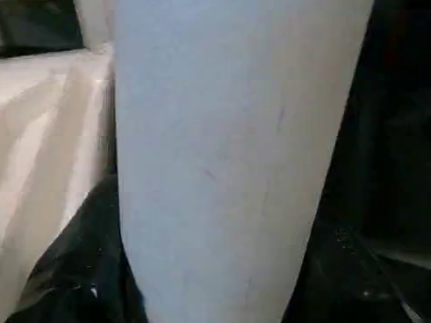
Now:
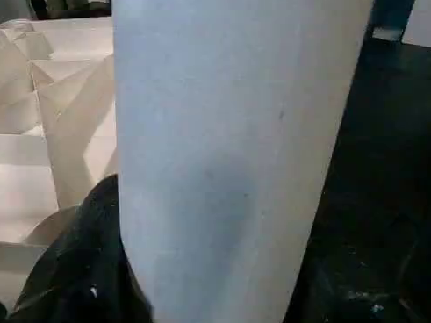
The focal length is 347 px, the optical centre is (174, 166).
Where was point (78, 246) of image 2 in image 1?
on the gripper
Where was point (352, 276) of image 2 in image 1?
on the gripper
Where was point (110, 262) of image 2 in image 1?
on the gripper
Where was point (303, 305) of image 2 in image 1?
on the gripper
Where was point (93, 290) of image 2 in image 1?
on the gripper
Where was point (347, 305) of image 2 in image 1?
on the gripper
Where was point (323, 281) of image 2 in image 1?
on the gripper
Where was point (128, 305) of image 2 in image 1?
on the gripper
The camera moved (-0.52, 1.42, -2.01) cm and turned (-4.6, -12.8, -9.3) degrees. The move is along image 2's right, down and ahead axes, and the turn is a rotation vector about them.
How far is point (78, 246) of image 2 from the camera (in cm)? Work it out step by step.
In image 1: it moves with the camera, so can't triangulate
Depth by eye ≈ 6.9 cm
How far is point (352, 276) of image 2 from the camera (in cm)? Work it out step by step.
In image 1: it moves with the camera, so can't triangulate
Depth by eye ≈ 6.3 cm
